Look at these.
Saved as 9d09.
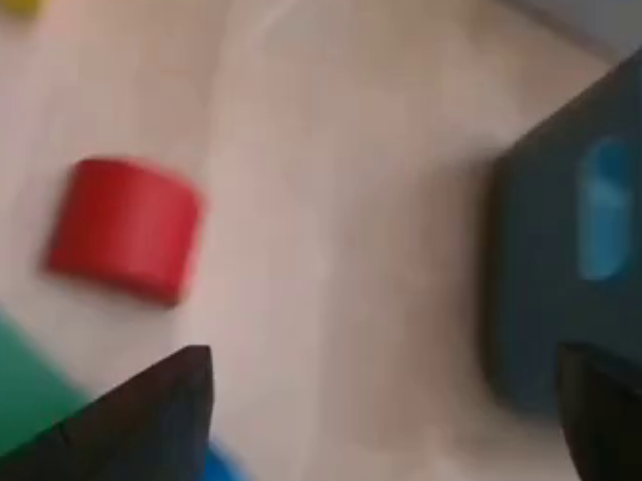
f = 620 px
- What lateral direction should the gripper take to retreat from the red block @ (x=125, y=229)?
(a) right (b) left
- a
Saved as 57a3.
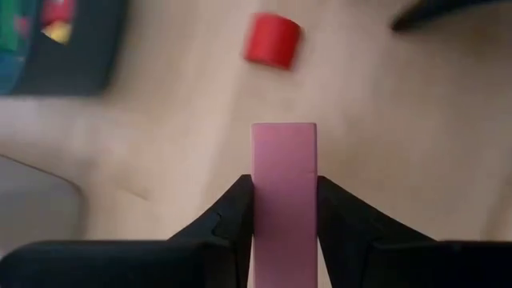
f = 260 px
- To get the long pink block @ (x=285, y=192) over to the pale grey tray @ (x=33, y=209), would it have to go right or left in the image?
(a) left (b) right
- a
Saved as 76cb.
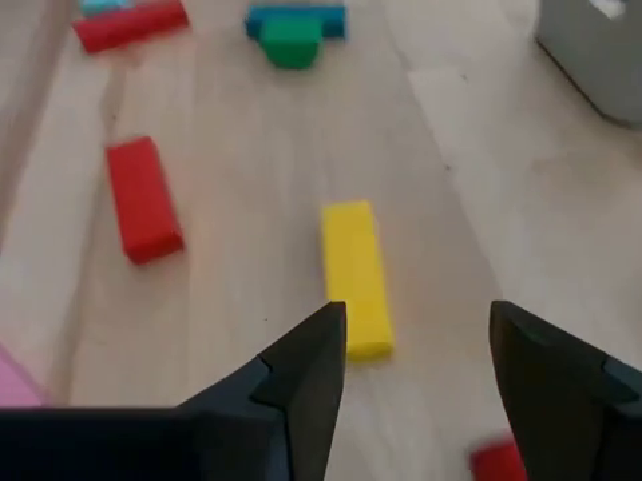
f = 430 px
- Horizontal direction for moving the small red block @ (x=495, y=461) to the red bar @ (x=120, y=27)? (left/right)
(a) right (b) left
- b
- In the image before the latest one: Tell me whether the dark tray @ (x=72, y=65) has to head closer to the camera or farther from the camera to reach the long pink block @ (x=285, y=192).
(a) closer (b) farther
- a
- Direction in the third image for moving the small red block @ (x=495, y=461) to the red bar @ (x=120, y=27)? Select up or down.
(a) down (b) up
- b
